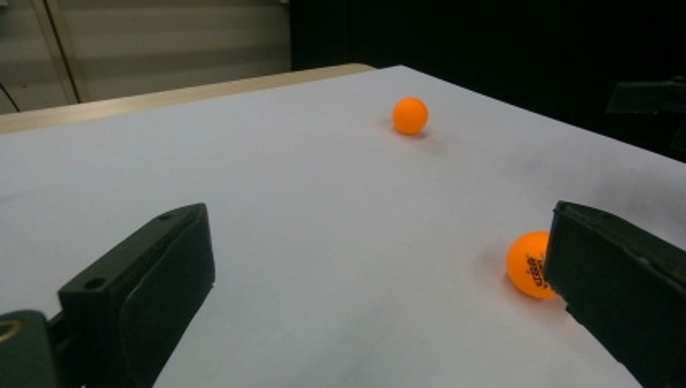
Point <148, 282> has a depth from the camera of 0.060 meters.
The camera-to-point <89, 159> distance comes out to 0.287 meters.
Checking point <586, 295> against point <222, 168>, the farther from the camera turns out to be point <222, 168>.
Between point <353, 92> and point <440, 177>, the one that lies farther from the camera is point <353, 92>.
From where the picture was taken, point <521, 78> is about 0.833 meters away.
